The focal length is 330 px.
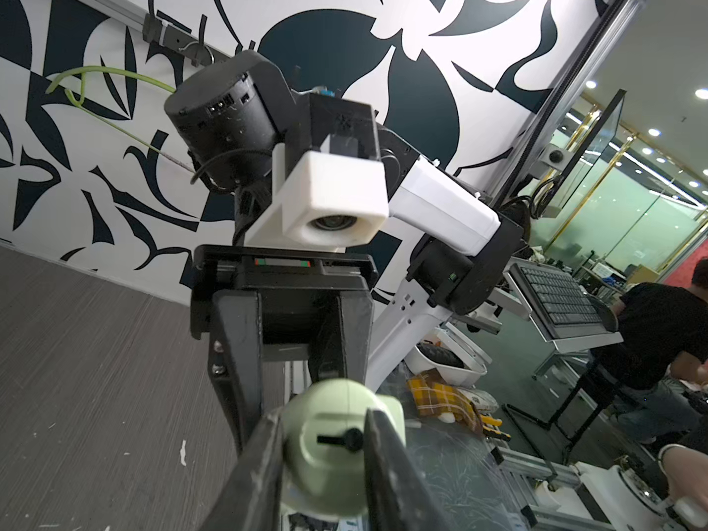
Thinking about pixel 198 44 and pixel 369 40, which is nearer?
pixel 198 44

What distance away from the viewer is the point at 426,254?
44.7 cm

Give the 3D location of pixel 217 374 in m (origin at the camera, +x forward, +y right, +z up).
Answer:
(0.171, -0.072, -0.053)

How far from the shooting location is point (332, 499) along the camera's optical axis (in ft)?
0.315

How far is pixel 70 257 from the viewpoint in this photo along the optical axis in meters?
0.655

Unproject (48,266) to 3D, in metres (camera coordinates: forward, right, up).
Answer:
(0.574, -0.582, -0.002)

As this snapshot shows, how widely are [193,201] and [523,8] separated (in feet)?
2.307

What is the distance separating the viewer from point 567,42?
0.645 m

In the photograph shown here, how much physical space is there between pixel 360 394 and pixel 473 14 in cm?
69.5

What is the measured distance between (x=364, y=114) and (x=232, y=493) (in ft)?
0.374

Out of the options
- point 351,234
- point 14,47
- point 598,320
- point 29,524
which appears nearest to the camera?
point 351,234

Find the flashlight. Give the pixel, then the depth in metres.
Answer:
(327, 476), 0.096 metres

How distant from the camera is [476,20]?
596 mm

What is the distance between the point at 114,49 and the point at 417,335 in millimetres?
652

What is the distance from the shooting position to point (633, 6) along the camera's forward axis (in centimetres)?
60.4

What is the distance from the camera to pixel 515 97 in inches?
26.62

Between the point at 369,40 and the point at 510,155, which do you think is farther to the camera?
the point at 510,155

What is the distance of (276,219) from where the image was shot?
0.460 ft
